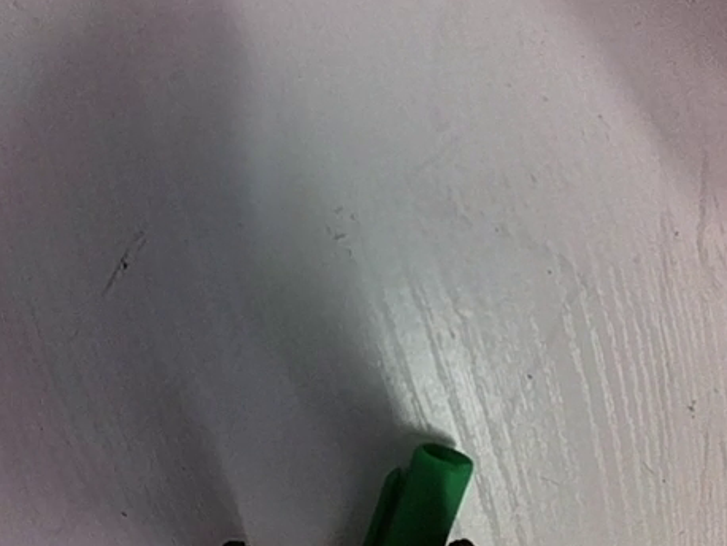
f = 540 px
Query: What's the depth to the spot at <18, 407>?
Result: 8.7 centimeters from the camera.
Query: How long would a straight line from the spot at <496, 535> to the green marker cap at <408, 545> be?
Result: Roughly 2.1 centimeters in a straight line.
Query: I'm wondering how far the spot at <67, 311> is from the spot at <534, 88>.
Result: It comes to 9.5 centimeters.
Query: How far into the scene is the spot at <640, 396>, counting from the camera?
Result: Roughly 10.2 centimeters from the viewpoint.
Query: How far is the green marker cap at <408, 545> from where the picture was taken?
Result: The green marker cap at <408, 545> sits about 9.1 centimeters away.
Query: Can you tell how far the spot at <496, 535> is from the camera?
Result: I'd estimate 10.0 centimeters.
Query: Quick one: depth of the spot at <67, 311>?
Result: 8.7 centimeters or so.
